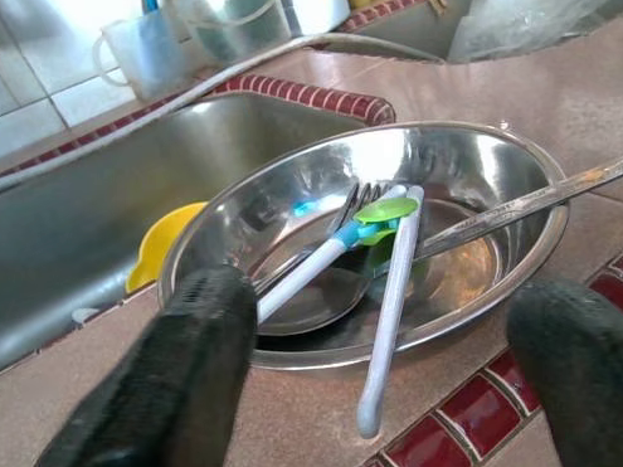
**Locate a long metal handle with one point.**
[594, 174]

